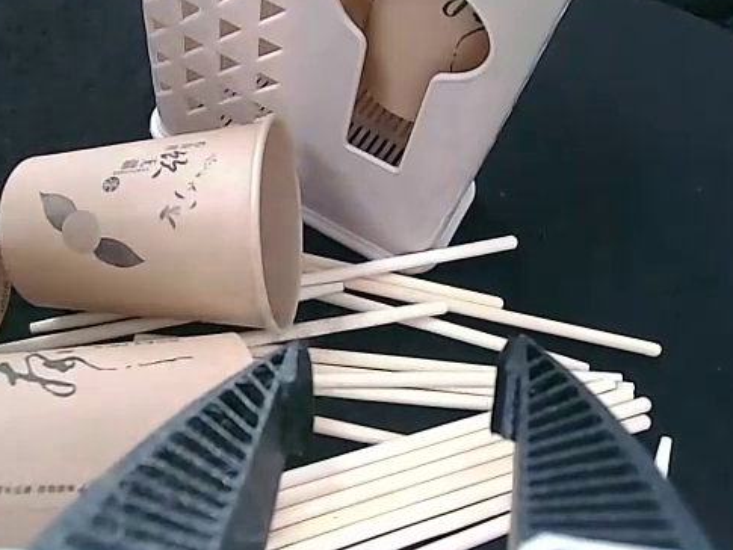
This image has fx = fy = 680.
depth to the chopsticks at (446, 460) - 237 mm
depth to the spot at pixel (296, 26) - 205 mm
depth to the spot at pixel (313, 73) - 215 mm
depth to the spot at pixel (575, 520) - 89 mm
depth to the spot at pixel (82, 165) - 207 mm
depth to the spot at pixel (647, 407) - 257 mm
